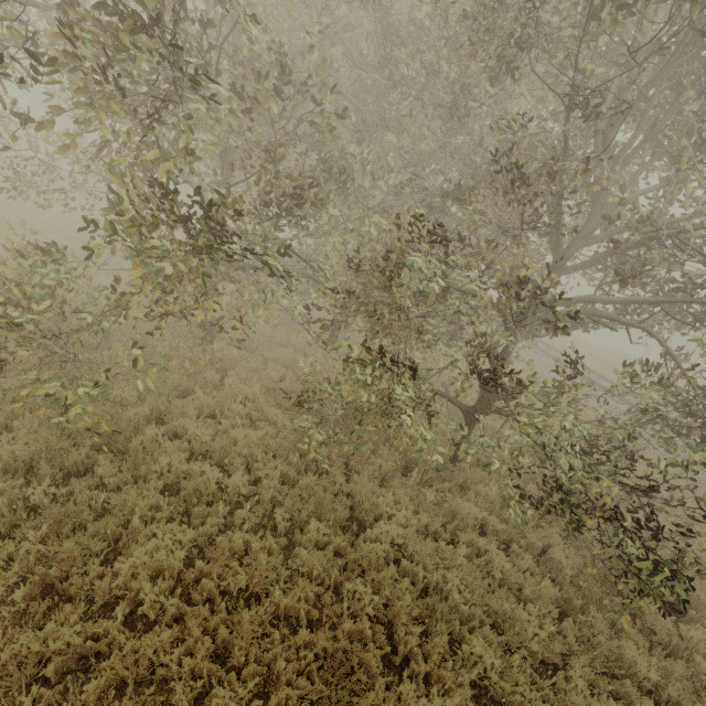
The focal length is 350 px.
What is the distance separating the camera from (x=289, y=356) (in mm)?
10594

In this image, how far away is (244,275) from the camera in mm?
11078

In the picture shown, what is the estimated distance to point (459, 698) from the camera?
13.8 feet

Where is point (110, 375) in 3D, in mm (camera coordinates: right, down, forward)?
(-5536, 517, 8070)

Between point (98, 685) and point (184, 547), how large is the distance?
1560 millimetres

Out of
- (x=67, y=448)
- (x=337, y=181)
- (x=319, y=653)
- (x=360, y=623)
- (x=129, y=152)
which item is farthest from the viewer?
(x=337, y=181)

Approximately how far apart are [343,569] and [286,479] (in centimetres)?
199

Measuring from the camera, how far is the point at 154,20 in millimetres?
3215

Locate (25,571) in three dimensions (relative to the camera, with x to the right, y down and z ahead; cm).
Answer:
(-418, 280, 451)

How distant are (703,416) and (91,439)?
11.0 meters

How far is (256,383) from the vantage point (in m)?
8.68

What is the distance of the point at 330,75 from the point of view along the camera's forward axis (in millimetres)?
7297

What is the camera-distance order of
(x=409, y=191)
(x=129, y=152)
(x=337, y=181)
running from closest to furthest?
(x=129, y=152) < (x=337, y=181) < (x=409, y=191)

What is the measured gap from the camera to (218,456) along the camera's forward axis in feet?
22.3

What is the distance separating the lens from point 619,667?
17.7ft

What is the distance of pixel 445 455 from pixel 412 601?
3.80 m

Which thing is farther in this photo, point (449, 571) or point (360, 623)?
point (449, 571)

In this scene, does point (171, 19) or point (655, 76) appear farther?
point (655, 76)

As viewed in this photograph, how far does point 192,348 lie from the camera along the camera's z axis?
10.0 metres

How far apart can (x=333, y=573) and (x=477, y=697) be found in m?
2.41

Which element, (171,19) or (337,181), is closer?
(171,19)

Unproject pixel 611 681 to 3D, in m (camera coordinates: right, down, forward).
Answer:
(3.95, 5.01, 5.39)

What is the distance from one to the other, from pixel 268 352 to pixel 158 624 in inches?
286
